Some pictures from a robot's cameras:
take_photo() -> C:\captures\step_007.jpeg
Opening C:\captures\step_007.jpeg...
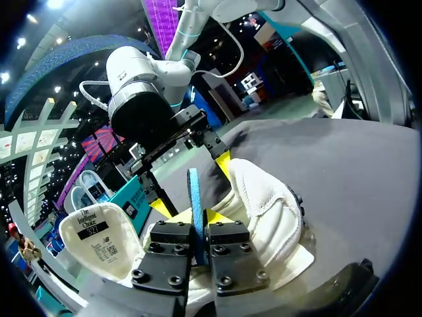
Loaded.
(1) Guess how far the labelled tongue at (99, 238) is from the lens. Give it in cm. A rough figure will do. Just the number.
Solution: 9
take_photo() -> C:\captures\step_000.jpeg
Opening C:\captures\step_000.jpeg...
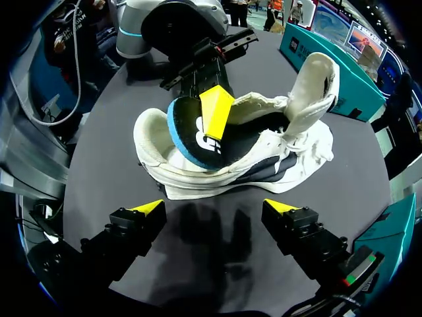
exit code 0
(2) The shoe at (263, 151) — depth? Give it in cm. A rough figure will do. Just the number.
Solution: 11
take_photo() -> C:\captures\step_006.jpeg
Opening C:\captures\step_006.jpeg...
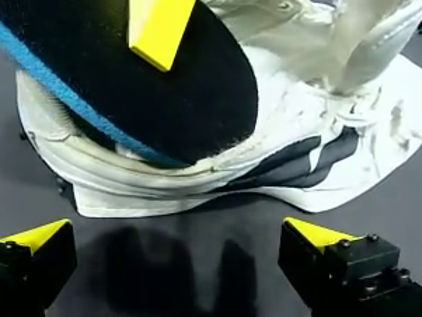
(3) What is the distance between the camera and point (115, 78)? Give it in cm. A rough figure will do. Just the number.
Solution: 8
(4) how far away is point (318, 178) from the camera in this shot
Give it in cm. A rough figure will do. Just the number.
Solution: 17
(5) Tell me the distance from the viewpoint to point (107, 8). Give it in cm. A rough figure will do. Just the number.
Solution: 8
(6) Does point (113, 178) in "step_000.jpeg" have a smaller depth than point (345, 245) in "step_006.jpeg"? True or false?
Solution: False.
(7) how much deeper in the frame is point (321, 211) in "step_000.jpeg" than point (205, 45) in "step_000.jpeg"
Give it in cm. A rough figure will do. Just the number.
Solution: 6
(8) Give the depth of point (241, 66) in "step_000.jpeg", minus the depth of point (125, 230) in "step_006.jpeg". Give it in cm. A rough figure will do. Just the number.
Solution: 15
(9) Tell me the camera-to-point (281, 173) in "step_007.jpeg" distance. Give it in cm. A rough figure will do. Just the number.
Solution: 23
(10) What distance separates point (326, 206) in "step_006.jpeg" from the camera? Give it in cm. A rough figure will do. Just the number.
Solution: 19
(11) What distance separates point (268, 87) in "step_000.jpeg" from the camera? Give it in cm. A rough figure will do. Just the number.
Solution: 29
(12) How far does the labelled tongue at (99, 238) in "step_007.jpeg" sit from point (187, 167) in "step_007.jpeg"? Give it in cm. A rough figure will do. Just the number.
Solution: 64
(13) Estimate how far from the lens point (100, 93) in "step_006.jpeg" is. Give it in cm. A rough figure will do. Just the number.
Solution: 7
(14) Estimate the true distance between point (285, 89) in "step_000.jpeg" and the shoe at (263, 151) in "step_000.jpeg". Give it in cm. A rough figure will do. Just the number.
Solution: 28
